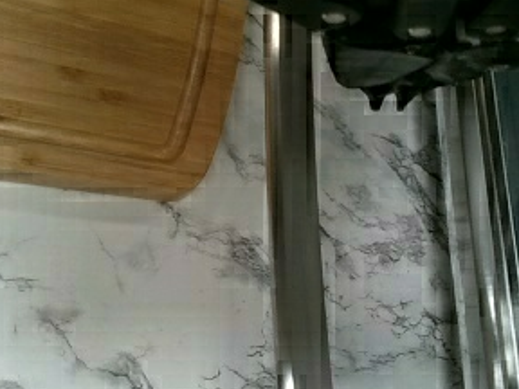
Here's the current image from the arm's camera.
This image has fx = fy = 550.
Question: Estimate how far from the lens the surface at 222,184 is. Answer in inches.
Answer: approx. 12.0 inches

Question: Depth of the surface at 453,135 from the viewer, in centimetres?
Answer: approx. 33.0 centimetres

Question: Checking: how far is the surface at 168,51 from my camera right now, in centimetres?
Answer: approx. 28.9 centimetres

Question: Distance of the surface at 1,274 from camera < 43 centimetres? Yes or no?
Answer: yes

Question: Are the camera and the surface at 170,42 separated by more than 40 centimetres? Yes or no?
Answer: no

